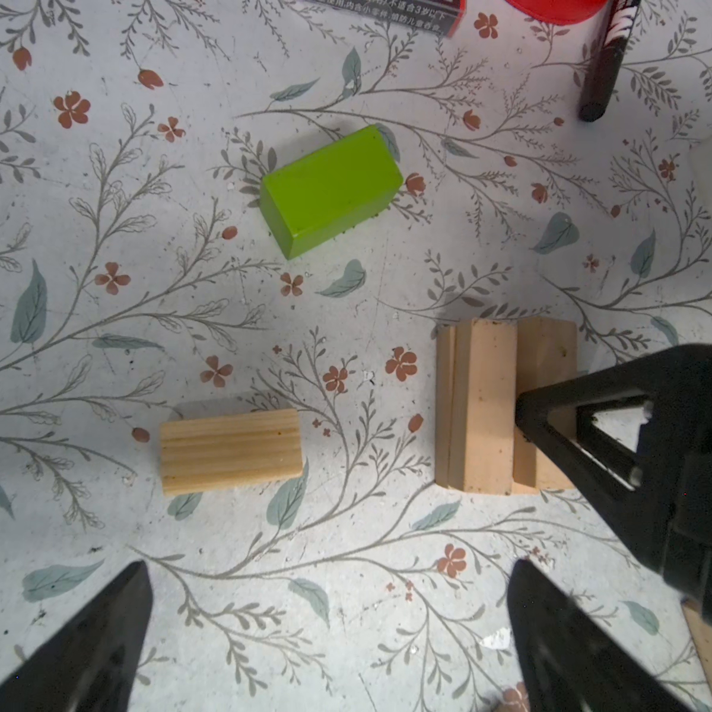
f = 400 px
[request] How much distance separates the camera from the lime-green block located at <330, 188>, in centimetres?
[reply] Approx. 18.1 centimetres.
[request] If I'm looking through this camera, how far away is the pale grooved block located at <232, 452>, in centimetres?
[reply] Approx. 17.6 centimetres.
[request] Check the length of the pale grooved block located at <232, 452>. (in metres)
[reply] Approx. 0.061 metres.
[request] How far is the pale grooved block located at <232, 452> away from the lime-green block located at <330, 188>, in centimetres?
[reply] Approx. 11.9 centimetres.
